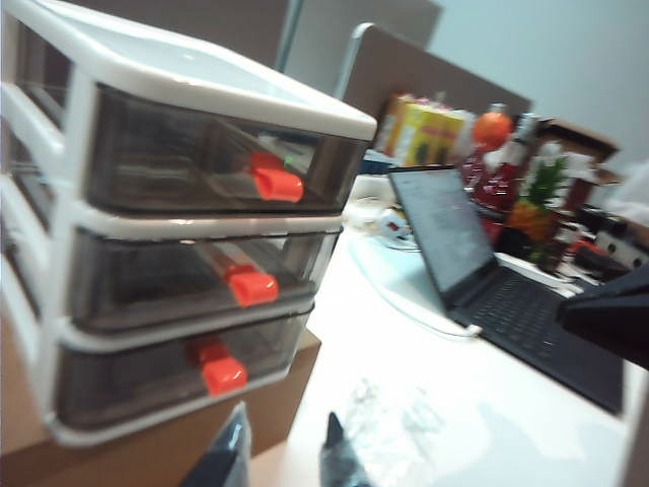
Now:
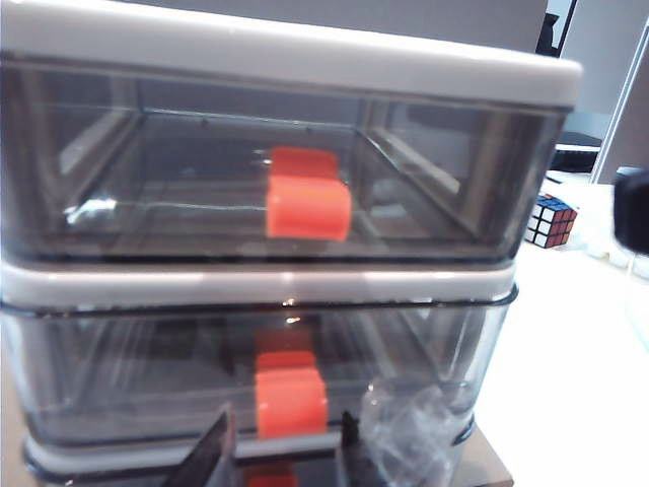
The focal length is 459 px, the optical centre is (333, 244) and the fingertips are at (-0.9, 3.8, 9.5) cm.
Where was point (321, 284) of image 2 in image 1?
[266, 224]
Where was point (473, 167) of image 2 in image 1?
[315, 163]
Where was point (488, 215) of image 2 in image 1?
[328, 188]
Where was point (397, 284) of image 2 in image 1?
[298, 224]
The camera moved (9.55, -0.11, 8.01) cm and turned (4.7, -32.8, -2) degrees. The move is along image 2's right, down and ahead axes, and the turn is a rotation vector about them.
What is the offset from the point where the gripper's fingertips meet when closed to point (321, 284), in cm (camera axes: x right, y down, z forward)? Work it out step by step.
Same point in image 1: (266, 224)
Lens distortion: small
Without the rotation = (266, 224) rotated by (-4.7, 32.8, 2) degrees = (542, 265)
Disparity in x = 542 − 321 = 221 px
Pixels from centre = 542 − 333 = 209 px
Depth = (focal length × move right − pixels from centre × move ahead) ÷ disparity = (459 × 9.55 − 209 × 8.01) ÷ 221 = (4383.45 − 1674.09) ÷ 221 = 2709.36 ÷ 221 = 12.3 cm
Right of the camera = (x − centre x) × depth ÷ focal length = (321 − 333) × 12.3 ÷ 459 = -0.3 cm
Down from the camera = (y − centre y) × depth ÷ focal length = (284 − 244) × 12.3 ÷ 459 = 1.1 cm
Offset = (right, down, depth) − fingertips = (-0.3, 1.1, 12.3) − (-0.9, 3.8, 9.5) = (0.6, -2.7, 2.8) cm
Between the fingers? no
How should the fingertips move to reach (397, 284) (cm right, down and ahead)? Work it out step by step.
Same point in image 1: (298, 224)
Lens distortion: small
Without the rotation = (298, 224) rotated by (-4.7, 32.8, 2) degrees = (582, 266)
Disparity in x = 582 − 397 = 185 px
Pixels from centre = 582 − 333 = 249 px
Depth = (focal length × move right − pixels from centre × move ahead) ÷ disparity = (459 × 9.55 − 249 × 8.01) ÷ 185 = (4383.45 − 1994.49) ÷ 185 = 2388.96 ÷ 185 = 12.9 cm
Right of the camera = (x − centre x) × depth ÷ focal length = (397 − 333) × 12.9 ÷ 459 = 1.8 cm
Down from the camera = (y − centre y) × depth ÷ focal length = (284 − 244) × 12.9 ÷ 459 = 1.1 cm
Offset = (right, down, depth) − fingertips = (1.8, 1.1, 12.9) − (-0.9, 3.8, 9.5) = (2.7, -2.7, 3.4) cm
Between the fingers? no
